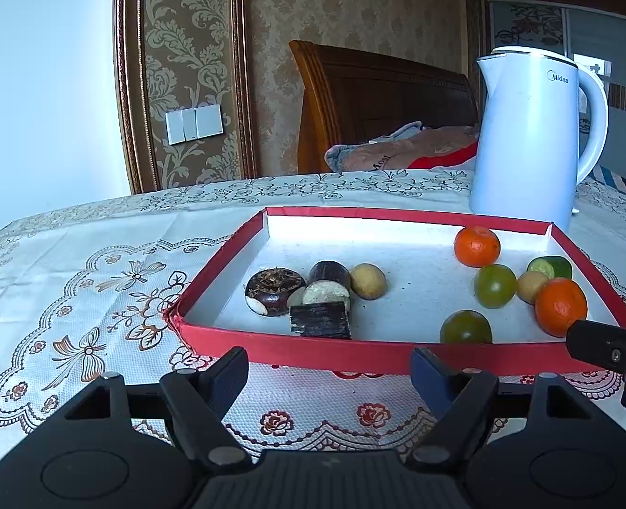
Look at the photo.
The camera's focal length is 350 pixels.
Q1. what's the real distance pixel [449, 275] to pixel [270, 22]
In inches, please.
A1. 44 inches

Q2. Depth to pixel [449, 275], please. In inches, please.
A2. 11 inches

Q3. Need depth of pixel [257, 19] from the camera. In inches, please.
A3. 38 inches

Q4. Pixel [373, 117] or pixel [332, 257]: which one is nearer the camera?
A4. pixel [332, 257]

Q5. Could you estimate how far pixel [510, 305] is from the camera, in inches?
A5. 10 inches

Q6. How far from the camera would you say pixel [270, 22] is, in inches?
A6. 40 inches

Q7. Work out how far pixel [396, 74] is from the camera's viewpoint. In inches, please.
A7. 59 inches

